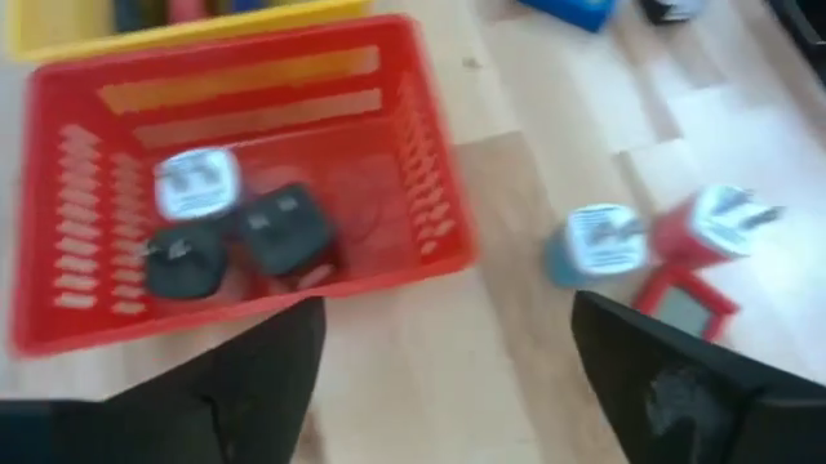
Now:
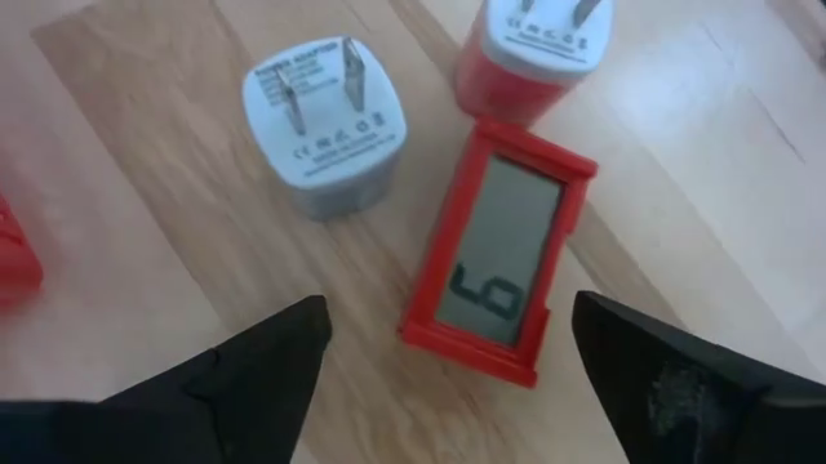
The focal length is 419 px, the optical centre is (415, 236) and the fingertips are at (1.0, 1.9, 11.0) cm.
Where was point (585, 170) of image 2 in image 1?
[731, 309]
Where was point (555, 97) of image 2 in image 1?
[722, 262]
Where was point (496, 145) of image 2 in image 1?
[675, 278]
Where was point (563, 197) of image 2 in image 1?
[712, 321]
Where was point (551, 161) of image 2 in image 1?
[710, 297]
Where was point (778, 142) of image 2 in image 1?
out of view
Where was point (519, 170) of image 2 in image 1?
[687, 297]
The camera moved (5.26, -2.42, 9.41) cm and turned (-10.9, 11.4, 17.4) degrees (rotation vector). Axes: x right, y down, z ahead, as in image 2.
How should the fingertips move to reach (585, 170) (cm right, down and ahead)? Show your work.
Same point in image 1: (731, 309)
Lens distortion: small, but the point shifts too little to triangulate reliably
Depth by eye ≈ 10.8 cm
Right of the camera = (x - centre x) * depth / focal length = (585 - 415) * 10.8 / 419 = 4.4 cm
Down from the camera = (y - centre y) * depth / focal length = (170 - 236) * 10.8 / 419 = -1.7 cm
From the fingertips = (right, down, depth) - fingertips = (4.4, -1.7, 10.8) - (1.0, 1.9, 11.0) = (3.4, -3.6, -0.2) cm
Between the fingers? no
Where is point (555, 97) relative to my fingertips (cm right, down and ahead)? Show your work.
Same point in image 1: (722, 262)
Lens distortion: too large to triangulate
Depth by eye ≈ 10.5 cm
Right of the camera = (x - centre x) * depth / focal length = (555 - 415) * 10.5 / 419 = 3.5 cm
Down from the camera = (y - centre y) * depth / focal length = (97 - 236) * 10.5 / 419 = -3.5 cm
From the fingertips = (right, down, depth) - fingertips = (3.5, -3.5, 10.5) - (1.0, 1.9, 11.0) = (2.5, -5.4, -0.5) cm
Between the fingers? no
